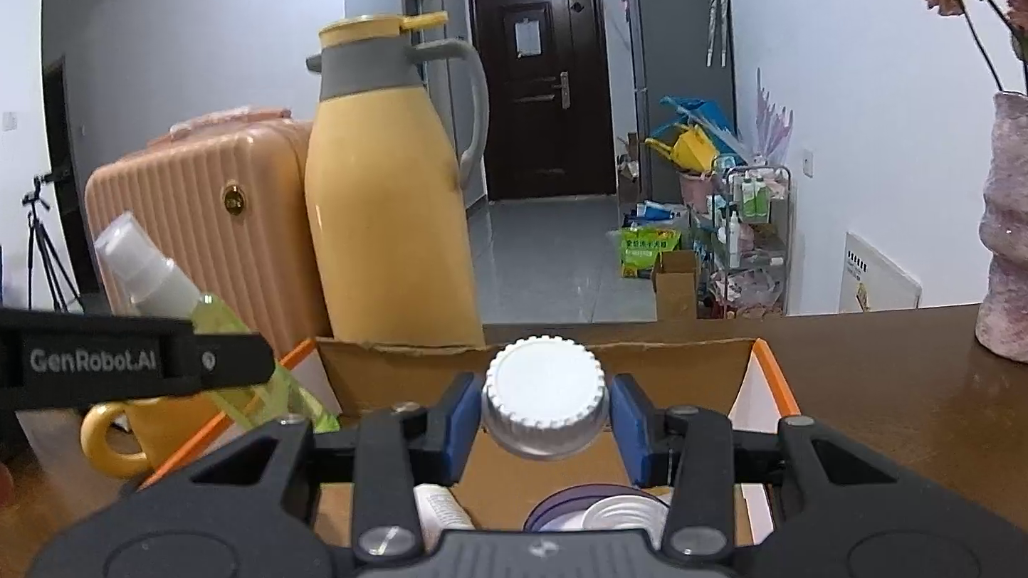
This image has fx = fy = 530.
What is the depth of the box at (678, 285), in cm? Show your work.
Real size: about 17.6 cm
Opposite edges: (653, 285), (697, 285)
Apparent size = 697 - 653 = 44 px
Depth = focal length * real size / apparent size = 530 * 17.6 / 44 = 212.0 cm
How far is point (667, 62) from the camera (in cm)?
270.6
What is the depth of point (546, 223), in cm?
414.5
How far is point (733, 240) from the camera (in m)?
1.93
